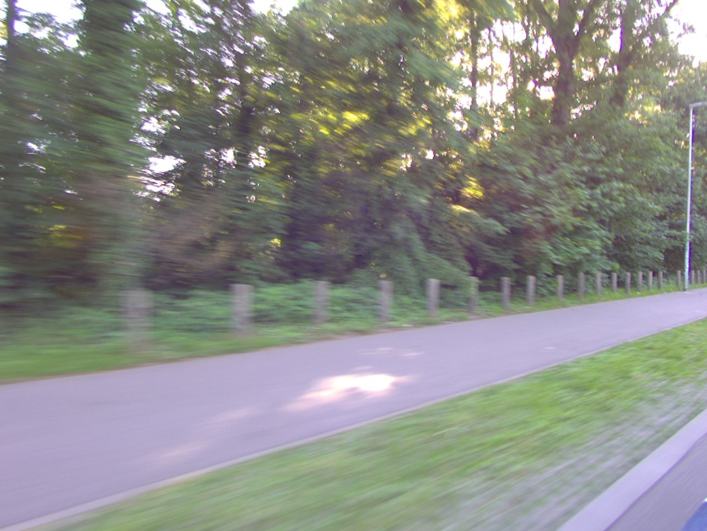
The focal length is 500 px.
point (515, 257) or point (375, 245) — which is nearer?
point (375, 245)

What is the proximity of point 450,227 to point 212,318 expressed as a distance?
10428 millimetres

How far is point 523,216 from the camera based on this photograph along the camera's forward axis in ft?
48.3

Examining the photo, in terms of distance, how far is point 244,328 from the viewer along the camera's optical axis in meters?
8.38

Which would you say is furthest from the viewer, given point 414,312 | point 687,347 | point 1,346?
point 414,312

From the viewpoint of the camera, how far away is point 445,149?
53.1 feet

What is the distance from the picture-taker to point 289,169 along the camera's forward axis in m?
14.6

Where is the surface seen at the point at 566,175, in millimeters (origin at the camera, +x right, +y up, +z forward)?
(6774, 2780, 16322)

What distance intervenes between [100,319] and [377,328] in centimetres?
486

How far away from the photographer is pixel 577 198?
15461 millimetres

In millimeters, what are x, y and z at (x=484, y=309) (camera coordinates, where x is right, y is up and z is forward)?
(3237, -1045, 12629)

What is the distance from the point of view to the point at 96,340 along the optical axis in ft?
22.4

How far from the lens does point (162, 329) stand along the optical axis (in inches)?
288

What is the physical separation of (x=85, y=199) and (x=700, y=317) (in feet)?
46.5

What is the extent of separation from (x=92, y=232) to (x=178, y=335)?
2.40m

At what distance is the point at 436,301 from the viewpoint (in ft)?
41.0

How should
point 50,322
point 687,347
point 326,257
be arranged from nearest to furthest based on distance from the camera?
point 50,322 < point 687,347 < point 326,257

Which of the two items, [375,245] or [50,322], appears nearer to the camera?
[50,322]

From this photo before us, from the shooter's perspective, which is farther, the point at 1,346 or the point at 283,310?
the point at 283,310

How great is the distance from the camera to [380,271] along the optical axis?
12860 mm

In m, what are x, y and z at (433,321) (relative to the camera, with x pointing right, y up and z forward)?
(1.67, -1.12, 10.63)

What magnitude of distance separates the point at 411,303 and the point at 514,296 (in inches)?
210

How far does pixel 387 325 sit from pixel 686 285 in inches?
934
